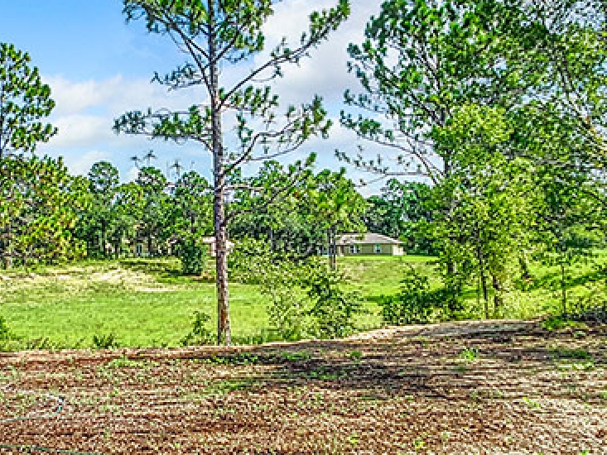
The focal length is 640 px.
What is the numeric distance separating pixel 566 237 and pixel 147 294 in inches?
932

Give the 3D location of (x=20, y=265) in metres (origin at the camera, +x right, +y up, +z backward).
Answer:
(-7.32, -1.01, -15.45)

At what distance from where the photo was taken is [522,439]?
5.44m

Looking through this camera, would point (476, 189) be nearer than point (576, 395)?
No

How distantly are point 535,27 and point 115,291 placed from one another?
26623mm

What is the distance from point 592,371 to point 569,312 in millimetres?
7380

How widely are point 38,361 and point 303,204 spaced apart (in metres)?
6.51

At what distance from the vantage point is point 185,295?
3231 cm

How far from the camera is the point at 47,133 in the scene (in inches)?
623

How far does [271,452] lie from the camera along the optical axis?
16.2 feet

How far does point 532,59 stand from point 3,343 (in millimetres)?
12266

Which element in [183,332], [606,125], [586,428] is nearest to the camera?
[586,428]

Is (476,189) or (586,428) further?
(476,189)

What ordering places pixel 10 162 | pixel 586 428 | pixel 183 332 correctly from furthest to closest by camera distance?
pixel 183 332, pixel 10 162, pixel 586 428

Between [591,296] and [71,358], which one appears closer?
[71,358]

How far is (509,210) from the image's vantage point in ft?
52.8

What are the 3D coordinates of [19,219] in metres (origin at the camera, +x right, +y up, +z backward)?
(-7.21, 0.20, -15.17)

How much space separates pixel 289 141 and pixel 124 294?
21741mm

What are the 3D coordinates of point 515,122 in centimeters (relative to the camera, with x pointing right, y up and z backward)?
(373, 194, -1285)

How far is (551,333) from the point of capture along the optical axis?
13.3 metres

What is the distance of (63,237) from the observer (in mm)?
15376

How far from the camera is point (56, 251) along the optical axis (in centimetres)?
1537

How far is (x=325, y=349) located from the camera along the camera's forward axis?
11.4 meters
